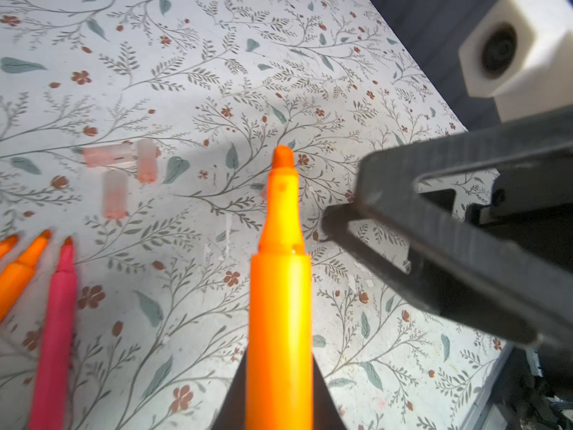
From the viewpoint of this photo, the spot at pixel [401, 319] is 0.273 m away.
The camera sees the spot at pixel [422, 205] at a depth of 0.065 m.
The distance between the lens and the spot at pixel [206, 89] is 0.284 m.
Relative to the camera, the spot at pixel [166, 113] sits at a depth of 0.252 m.
From the viewpoint of this photo, the spot at pixel [321, 185] is 0.301 m away.
Comparing the spot at pixel [175, 317] and the spot at pixel [490, 133], the smaller distance from the camera belongs to the spot at pixel [490, 133].
Between the spot at pixel [490, 133] and the spot at pixel [166, 113], the distance is 0.273 m.
